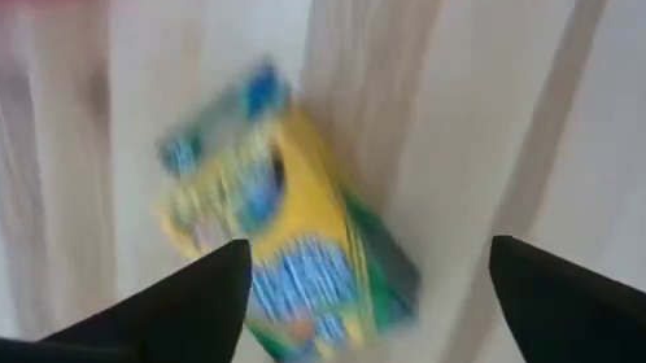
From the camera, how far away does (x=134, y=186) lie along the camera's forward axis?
205 millimetres

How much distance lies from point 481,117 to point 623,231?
2.80 inches

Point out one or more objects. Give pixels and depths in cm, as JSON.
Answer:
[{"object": "crayon box", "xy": [287, 257], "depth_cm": 15.8}]

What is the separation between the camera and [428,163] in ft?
0.549

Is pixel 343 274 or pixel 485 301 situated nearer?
pixel 343 274

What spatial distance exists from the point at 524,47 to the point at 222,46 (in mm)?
114

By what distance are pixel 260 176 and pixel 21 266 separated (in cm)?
18.4

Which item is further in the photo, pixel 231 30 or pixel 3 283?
pixel 3 283

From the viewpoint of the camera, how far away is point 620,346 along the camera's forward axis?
2.50 inches

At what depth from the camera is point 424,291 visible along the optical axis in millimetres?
188

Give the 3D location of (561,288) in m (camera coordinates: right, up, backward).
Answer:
(0.044, -0.020, -0.077)

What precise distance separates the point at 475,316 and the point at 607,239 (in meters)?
0.063

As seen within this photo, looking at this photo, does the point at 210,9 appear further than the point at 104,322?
Yes

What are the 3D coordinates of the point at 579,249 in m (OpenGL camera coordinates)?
(0.103, -0.027, -0.165)

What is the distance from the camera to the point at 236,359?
0.760ft

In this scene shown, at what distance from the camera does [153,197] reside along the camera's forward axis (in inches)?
8.07

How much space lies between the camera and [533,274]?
85mm

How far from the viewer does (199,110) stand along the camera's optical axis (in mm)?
183
